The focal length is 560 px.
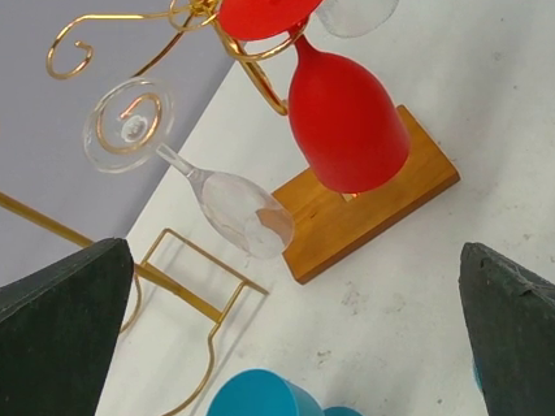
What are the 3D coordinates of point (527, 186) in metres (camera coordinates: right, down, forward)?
(0.259, -0.022, 0.566)

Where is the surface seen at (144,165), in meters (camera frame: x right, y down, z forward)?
(-0.186, -0.060, 0.810)

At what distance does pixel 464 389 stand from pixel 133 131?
37.2 cm

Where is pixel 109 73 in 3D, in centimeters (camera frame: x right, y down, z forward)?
(-21.2, -17.2, 72.4)

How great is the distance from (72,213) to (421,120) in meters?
0.458

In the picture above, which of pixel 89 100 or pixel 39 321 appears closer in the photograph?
pixel 39 321

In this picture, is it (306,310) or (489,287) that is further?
(306,310)

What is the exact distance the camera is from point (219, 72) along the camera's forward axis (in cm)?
86.1

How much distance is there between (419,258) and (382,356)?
0.356 feet

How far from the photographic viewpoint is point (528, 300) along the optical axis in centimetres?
9.9

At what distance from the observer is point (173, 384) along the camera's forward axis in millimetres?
659

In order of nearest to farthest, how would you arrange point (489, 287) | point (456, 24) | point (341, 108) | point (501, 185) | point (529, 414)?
1. point (529, 414)
2. point (489, 287)
3. point (341, 108)
4. point (501, 185)
5. point (456, 24)

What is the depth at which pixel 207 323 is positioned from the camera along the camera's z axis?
0.675 meters

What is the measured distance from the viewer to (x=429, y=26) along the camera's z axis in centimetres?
71.6

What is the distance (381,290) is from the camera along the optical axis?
0.592 metres

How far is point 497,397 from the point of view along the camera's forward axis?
0.117m

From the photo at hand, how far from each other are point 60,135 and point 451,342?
0.511 metres

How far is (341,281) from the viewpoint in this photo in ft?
2.028

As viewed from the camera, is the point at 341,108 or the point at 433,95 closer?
the point at 341,108

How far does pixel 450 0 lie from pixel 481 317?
0.688m

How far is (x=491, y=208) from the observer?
0.574m

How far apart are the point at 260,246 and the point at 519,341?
1.399 feet

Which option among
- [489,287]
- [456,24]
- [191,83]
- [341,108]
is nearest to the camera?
[489,287]
